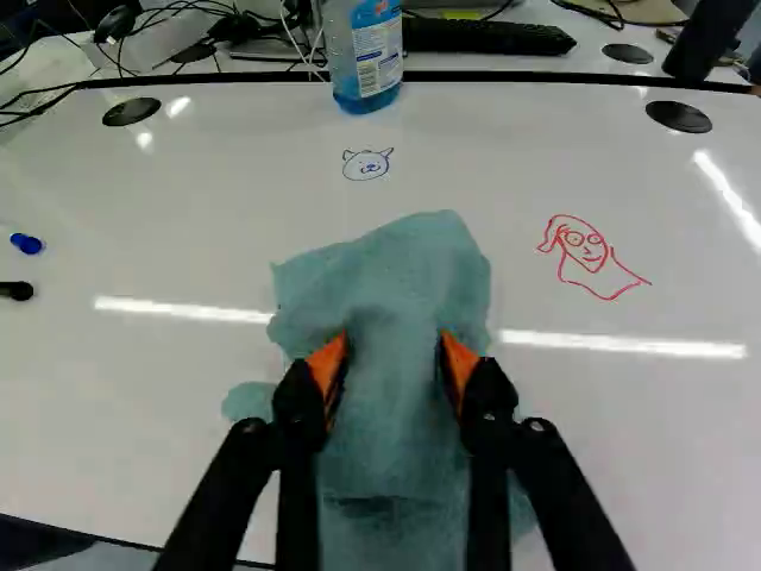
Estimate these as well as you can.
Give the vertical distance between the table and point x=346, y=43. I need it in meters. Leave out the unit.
0.080
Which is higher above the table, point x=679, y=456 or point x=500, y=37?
point x=500, y=37
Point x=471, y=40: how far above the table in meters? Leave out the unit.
0.025
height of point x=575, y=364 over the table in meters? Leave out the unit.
0.000
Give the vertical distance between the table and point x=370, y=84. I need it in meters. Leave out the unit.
0.034
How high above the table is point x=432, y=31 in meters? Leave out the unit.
0.034
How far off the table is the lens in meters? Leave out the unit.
0.204
